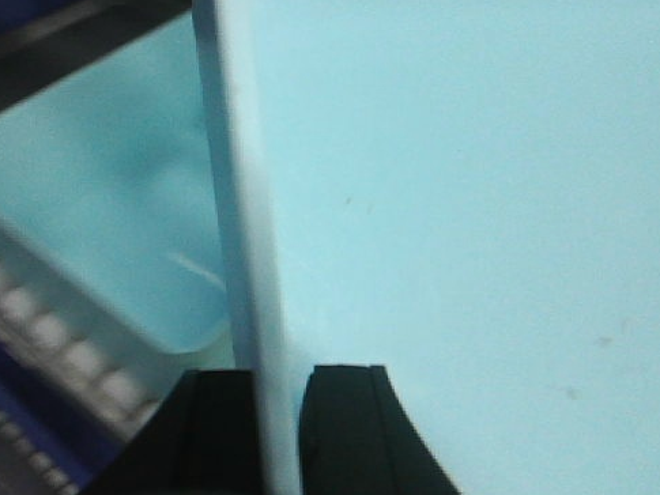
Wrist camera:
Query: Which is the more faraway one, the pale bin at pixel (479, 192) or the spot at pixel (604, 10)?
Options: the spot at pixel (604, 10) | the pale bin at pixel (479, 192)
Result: the spot at pixel (604, 10)
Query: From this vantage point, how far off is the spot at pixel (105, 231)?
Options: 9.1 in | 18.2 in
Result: 18.2 in
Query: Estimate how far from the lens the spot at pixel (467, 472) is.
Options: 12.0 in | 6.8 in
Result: 6.8 in
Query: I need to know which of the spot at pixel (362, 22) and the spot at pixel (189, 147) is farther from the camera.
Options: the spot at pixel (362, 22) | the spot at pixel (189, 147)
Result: the spot at pixel (189, 147)
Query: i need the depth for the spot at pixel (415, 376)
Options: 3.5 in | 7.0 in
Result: 7.0 in
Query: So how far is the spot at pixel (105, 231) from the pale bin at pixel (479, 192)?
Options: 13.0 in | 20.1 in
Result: 13.0 in
